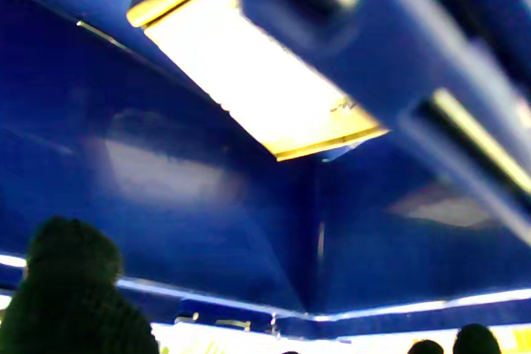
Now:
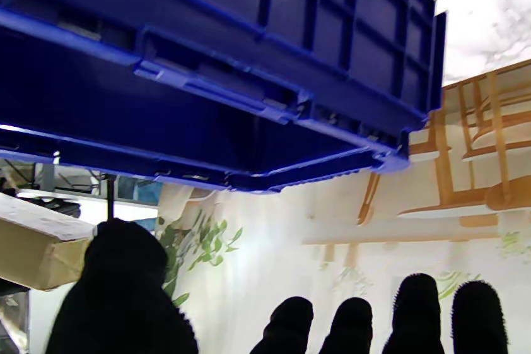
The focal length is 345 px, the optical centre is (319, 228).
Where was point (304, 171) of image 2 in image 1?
[402, 321]
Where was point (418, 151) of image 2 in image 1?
hidden
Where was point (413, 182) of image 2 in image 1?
hidden
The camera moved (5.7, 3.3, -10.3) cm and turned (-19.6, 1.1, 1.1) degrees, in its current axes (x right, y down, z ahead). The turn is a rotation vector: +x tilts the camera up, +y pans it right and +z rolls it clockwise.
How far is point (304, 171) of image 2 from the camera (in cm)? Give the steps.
Same point in image 1: (402, 321)
Lens distortion: small
Corrected for the turn = (402, 321) rotated by (19.6, -1.1, -1.1) degrees = (393, 199)
Disparity in x = 393 − 304 = 89 px
Pixels from centre = 393 − 319 = 74 px
Depth = (focal length × move right − pixels from centre × move ahead) ÷ disparity = (345 × 5.7 − 74 × (-10.3)) ÷ 89 = (1966.5 − (-762.2)) ÷ 89 = 2728.7 ÷ 89 = 30.7 cm
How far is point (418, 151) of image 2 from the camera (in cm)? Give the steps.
Same point in image 1: hidden, so can't triangulate
Depth by eye ≈ 69.1 cm
